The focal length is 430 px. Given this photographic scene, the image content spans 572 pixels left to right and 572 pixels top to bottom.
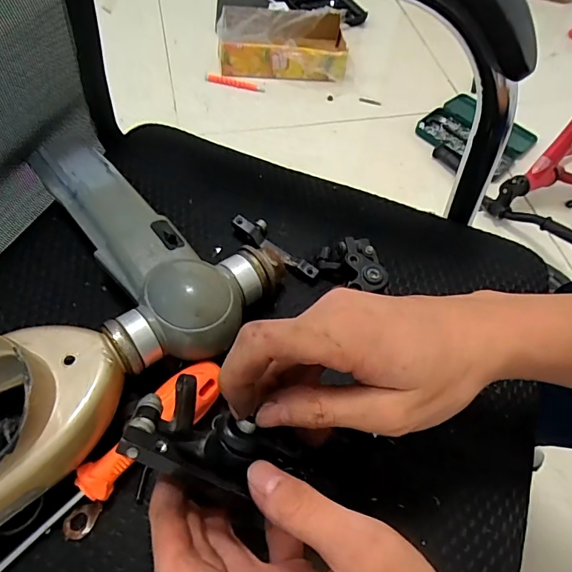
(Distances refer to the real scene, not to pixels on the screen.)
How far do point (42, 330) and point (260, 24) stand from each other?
1145mm

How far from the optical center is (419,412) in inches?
7.49

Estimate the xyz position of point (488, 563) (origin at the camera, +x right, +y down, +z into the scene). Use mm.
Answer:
(121, 166, 258)

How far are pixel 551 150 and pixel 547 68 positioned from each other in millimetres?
581

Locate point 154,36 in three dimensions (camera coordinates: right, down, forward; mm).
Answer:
(-377, -714, 1239)

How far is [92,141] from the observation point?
0.46 m

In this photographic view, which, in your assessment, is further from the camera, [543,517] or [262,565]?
[543,517]

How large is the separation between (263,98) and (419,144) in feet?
1.42

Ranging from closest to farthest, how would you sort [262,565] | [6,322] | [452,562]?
[262,565]
[452,562]
[6,322]

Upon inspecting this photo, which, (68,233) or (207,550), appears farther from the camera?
(68,233)

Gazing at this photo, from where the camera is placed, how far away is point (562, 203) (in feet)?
3.40

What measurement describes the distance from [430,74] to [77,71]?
96.5 centimetres

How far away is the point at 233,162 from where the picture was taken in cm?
43.1

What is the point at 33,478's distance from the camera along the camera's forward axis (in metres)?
0.23

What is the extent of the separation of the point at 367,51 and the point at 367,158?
293 mm

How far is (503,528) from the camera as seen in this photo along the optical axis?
269mm

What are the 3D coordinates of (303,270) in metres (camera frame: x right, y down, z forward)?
(0.014, -0.012, 0.353)

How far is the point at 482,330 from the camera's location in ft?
0.67

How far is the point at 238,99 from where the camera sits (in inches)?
45.61

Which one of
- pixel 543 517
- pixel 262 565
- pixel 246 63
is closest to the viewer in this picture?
pixel 262 565

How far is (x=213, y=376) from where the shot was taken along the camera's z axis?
0.29 meters

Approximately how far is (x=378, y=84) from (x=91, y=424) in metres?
1.18

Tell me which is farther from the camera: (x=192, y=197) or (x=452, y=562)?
(x=192, y=197)
